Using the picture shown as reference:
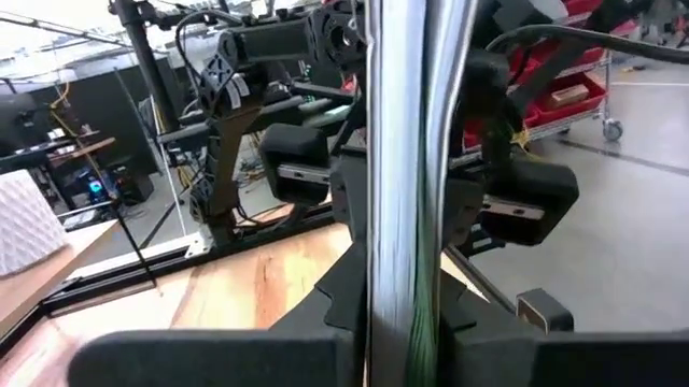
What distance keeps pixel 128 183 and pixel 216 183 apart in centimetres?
383.6

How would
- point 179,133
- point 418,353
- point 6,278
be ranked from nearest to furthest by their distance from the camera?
1. point 418,353
2. point 6,278
3. point 179,133

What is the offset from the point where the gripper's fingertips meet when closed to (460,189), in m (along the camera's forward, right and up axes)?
(0.084, 0.052, 0.023)

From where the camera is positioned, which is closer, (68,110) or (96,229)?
(96,229)

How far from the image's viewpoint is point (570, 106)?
2484mm

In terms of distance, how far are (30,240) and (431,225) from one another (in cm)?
62.8

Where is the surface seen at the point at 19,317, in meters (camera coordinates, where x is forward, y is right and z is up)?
(0.385, -0.365, -0.134)

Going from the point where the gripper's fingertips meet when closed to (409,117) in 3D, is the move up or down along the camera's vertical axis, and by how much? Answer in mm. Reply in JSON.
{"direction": "up", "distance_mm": 31}

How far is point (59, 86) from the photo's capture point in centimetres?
331.6

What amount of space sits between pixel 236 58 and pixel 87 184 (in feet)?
12.925

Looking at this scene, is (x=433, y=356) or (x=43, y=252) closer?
(x=433, y=356)

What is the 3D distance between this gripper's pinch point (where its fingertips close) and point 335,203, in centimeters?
12.3

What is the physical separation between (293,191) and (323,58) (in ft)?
0.419

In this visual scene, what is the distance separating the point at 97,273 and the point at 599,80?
320.0 cm

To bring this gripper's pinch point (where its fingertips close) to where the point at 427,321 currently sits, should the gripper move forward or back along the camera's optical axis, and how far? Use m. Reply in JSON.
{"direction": "back", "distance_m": 0.046}

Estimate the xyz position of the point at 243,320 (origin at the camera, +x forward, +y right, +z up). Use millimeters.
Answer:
(503, -150, -179)

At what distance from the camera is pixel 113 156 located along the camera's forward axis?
3688mm

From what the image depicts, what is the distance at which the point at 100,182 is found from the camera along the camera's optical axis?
352.7 cm

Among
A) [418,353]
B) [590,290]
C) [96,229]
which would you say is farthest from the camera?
[590,290]

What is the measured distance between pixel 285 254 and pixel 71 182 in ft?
12.250

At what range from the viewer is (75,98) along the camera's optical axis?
343.3 centimetres

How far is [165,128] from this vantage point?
106.4cm

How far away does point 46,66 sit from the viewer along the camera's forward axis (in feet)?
11.213

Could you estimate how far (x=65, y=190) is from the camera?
331.5cm

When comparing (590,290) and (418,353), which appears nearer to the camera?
(418,353)

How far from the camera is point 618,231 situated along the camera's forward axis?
1.666 m

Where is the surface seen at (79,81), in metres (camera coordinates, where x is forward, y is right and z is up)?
(3.426, -2.669, 1.156)
